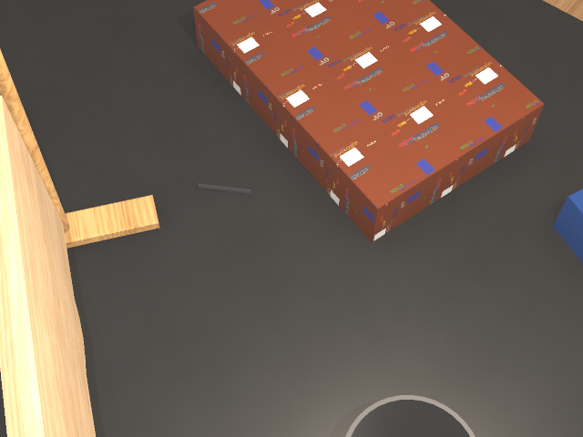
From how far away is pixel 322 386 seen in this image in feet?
2.25

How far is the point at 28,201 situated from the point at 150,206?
0.813 feet

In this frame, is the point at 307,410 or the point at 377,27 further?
the point at 377,27

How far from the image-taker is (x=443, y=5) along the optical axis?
0.91 metres

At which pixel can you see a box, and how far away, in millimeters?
(371, 96), 768 millimeters

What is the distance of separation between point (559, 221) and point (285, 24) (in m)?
0.30

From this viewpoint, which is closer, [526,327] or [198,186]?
[526,327]

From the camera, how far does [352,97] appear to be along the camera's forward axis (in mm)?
767

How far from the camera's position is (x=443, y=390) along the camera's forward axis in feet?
2.25

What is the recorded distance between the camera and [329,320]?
717mm

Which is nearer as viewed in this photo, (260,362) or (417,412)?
(417,412)

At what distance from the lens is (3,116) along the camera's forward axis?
0.50 meters

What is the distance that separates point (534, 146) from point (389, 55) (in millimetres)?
159

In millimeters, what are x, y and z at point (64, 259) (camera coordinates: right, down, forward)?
(-155, 28, 598)

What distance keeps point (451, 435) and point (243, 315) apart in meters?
0.21

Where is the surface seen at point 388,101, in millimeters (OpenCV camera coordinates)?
(85, -102, 766)

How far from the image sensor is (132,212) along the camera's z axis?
754 mm

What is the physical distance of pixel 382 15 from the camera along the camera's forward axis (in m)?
0.82
